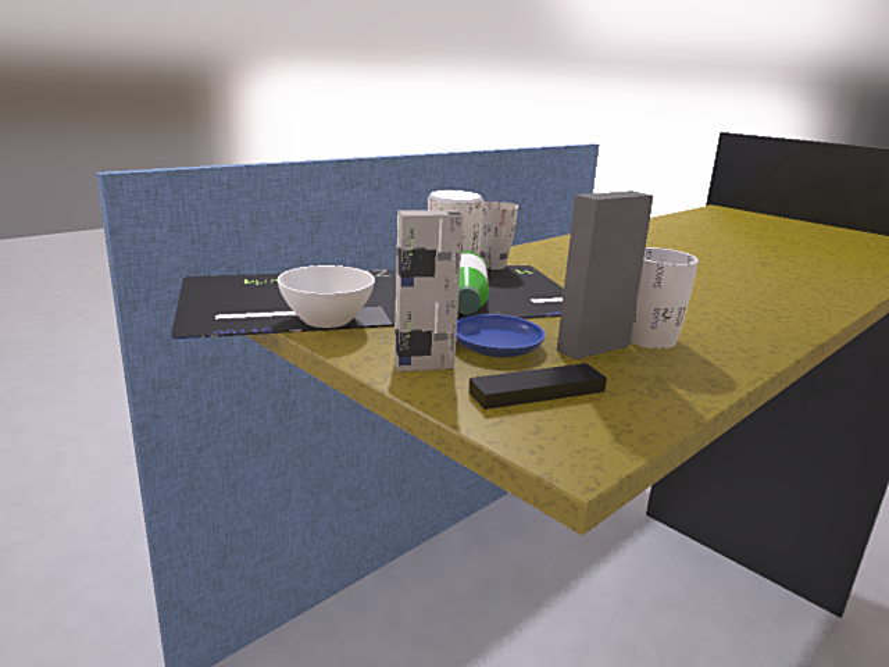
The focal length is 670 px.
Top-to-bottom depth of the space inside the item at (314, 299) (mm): 44
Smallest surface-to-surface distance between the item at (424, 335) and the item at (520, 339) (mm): 20
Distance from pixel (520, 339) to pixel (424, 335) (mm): 133
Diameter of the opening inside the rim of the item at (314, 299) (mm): 100
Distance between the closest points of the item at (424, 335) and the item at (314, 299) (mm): 79
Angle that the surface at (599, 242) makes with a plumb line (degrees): 0
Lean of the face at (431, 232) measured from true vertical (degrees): 0
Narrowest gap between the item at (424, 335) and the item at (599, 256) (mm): 119
